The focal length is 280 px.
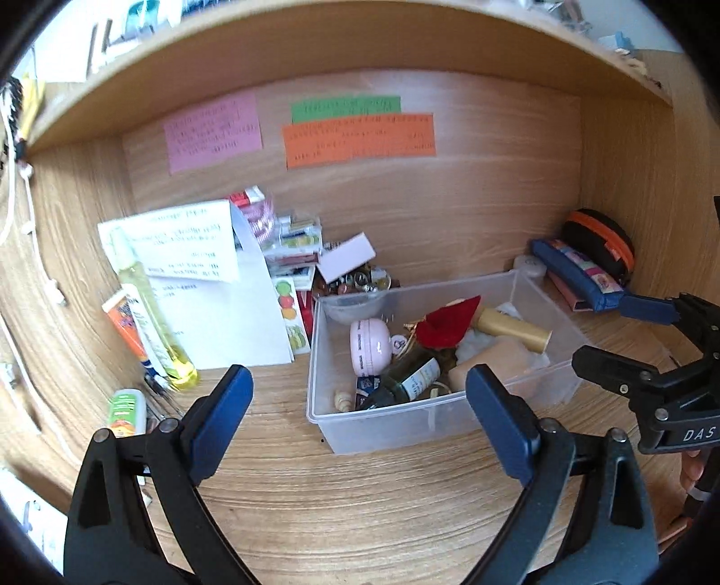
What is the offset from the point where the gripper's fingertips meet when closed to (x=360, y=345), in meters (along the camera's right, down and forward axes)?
(0.000, 0.017, 0.137)

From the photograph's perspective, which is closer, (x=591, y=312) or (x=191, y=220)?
(x=191, y=220)

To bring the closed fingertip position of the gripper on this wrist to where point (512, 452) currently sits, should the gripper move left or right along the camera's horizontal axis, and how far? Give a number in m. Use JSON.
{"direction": "right", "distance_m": 0.045}

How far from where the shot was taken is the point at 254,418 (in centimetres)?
26.1

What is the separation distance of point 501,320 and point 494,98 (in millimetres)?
320

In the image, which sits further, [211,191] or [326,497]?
[211,191]

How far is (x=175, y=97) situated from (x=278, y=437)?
1.344ft

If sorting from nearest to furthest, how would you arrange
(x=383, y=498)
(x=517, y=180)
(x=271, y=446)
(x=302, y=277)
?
(x=383, y=498), (x=271, y=446), (x=302, y=277), (x=517, y=180)

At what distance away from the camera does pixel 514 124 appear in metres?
0.318

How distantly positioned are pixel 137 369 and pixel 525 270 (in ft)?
2.002

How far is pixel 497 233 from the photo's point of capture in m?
0.404

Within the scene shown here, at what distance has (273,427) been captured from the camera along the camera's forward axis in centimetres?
25.0

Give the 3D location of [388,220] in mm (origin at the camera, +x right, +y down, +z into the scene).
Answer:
(36, -95, 352)

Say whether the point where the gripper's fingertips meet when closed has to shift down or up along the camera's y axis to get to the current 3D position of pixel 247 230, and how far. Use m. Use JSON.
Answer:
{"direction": "up", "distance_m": 0.092}

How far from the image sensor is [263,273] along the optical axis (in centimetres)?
26.9

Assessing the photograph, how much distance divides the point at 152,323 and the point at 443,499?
0.343 meters

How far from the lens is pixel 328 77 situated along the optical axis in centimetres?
27.6

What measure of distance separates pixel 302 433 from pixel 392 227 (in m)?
0.271

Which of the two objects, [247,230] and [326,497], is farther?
[247,230]

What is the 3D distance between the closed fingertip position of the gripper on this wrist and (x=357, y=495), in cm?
14.4

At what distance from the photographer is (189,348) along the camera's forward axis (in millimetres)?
309

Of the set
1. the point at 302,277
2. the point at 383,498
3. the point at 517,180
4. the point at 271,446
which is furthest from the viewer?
the point at 517,180

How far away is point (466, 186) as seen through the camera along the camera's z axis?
1.168 feet

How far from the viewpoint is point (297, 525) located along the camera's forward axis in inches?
6.37

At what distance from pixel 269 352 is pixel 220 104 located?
0.341 meters

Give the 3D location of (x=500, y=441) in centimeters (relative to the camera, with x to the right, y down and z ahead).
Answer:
(4.5, 4.8, 7.2)

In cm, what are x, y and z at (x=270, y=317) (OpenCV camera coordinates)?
(-10.1, 2.7, 29.7)
